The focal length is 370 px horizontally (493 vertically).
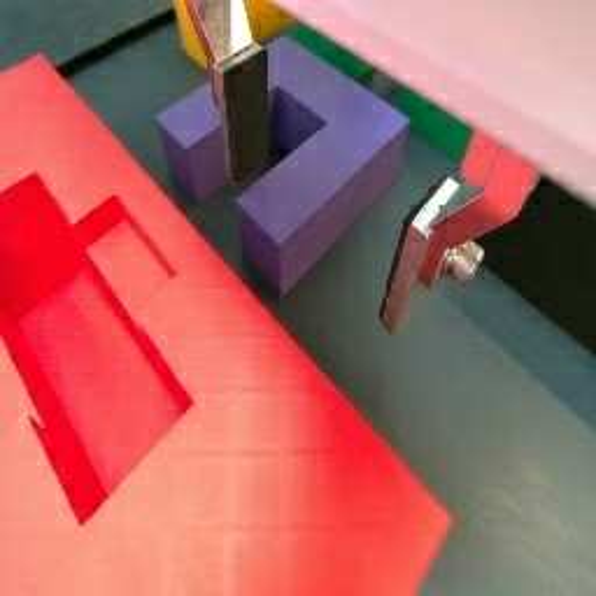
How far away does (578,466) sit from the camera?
147 millimetres

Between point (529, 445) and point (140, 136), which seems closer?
point (529, 445)

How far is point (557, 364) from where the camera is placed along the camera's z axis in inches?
6.57

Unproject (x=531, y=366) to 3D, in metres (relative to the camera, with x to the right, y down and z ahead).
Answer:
(0.111, 0.023, 0.166)

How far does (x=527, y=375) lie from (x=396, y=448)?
0.068 metres

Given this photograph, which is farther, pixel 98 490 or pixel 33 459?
pixel 98 490

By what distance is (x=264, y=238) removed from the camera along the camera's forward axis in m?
0.166

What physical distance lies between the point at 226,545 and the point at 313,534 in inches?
0.80

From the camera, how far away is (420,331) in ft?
0.572

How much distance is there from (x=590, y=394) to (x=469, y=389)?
2.11 inches

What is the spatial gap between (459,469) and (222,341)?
10.5cm

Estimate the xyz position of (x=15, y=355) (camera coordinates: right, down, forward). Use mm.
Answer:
(-95, 14, 125)

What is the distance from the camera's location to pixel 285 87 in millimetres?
212

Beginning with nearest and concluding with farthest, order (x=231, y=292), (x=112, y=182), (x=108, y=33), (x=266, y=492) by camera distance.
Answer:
(x=266, y=492) < (x=231, y=292) < (x=112, y=182) < (x=108, y=33)

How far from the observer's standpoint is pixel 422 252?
109 mm

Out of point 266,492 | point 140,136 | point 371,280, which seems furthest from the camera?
point 140,136

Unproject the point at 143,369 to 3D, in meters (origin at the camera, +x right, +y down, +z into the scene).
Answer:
(-0.063, 0.022, 0.155)

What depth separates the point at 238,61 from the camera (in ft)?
0.477

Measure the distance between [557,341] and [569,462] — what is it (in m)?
0.045

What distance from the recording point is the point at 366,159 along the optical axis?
184mm

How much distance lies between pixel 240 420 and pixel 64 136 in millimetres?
124

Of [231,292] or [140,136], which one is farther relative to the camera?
[140,136]

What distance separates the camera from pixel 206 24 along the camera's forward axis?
13.7 cm
